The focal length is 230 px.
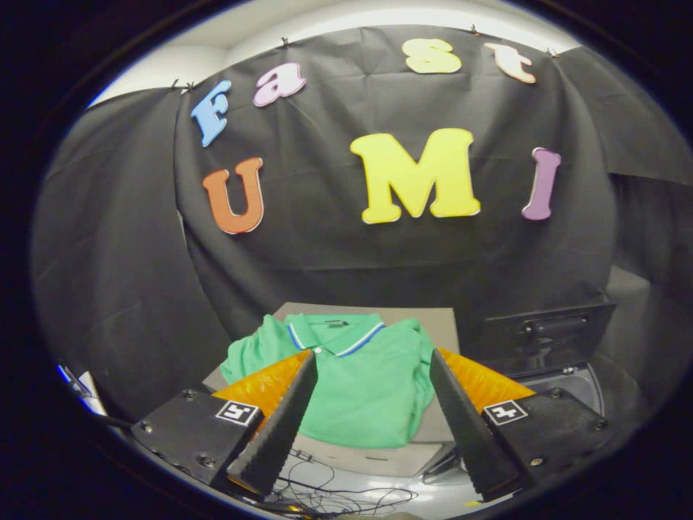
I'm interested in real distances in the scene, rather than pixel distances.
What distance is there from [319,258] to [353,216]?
20.8cm

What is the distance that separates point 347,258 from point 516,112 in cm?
82.6

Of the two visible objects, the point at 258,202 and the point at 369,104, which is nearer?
the point at 369,104

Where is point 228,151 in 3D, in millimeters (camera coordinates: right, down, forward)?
(-488, -489, 737)

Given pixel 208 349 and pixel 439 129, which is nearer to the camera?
pixel 439 129

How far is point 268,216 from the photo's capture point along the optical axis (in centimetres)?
79.0

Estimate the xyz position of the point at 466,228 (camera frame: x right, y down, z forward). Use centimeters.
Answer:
(36.7, -11.4, 64.3)

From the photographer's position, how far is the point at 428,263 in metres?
0.722

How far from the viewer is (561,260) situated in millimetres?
583

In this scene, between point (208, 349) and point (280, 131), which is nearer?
point (280, 131)

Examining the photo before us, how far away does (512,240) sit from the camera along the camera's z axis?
62.4 cm

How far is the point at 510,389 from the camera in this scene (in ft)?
0.236

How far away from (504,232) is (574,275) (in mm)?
393

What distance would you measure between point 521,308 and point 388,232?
63.8 cm

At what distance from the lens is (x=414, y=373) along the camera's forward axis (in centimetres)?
23.3

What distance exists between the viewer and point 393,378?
22.6 cm

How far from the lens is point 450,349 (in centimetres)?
29.7

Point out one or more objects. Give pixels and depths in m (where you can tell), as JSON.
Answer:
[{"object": "grey bench", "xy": [439, 321], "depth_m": 0.378}, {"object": "green polo shirt", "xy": [364, 390], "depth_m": 0.223}, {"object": "washing machine", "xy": [576, 383]}]
